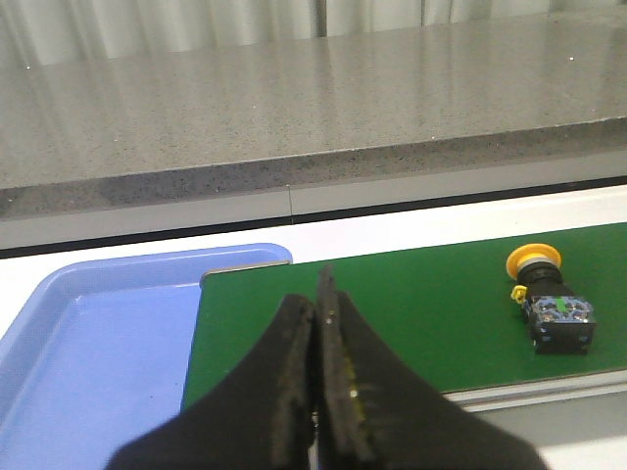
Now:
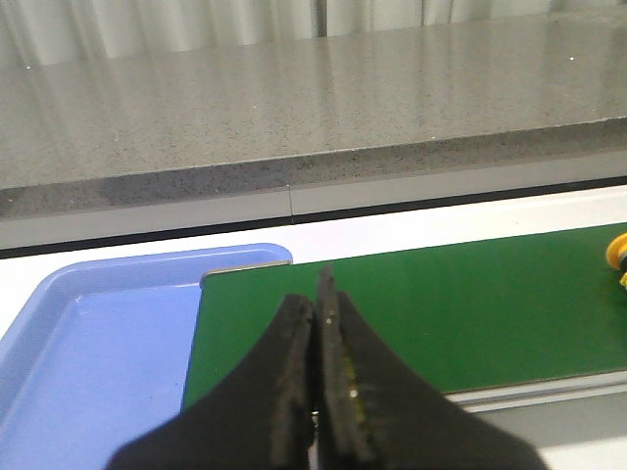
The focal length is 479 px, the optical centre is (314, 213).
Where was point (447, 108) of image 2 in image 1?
[446, 108]
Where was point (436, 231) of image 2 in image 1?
[435, 231]
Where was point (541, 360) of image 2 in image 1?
[539, 360]
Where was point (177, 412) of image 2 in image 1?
[177, 412]
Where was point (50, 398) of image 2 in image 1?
[50, 397]
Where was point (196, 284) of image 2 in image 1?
[196, 284]
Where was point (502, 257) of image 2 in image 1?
[500, 256]
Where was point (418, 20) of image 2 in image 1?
[418, 19]
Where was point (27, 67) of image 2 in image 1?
[27, 67]
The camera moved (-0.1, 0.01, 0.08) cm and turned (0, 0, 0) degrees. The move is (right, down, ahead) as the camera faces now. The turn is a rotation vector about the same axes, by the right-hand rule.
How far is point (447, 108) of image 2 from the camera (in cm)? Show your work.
Same point in image 1: (446, 108)
Lens distortion: small
Without the rotation = (446, 108) rotated by (0, 0, 0) degrees = (446, 108)
Shift in x = 446 − 447 = -1 px, too small to triangulate
Estimated depth ≈ 66.9 cm
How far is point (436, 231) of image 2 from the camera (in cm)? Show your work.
Same point in image 1: (435, 231)
Lens distortion: small
Without the rotation = (435, 231) rotated by (0, 0, 0) degrees = (435, 231)
Shift in x = 435 − 436 = -1 px, too small to triangulate
Estimated depth ≈ 57.2 cm
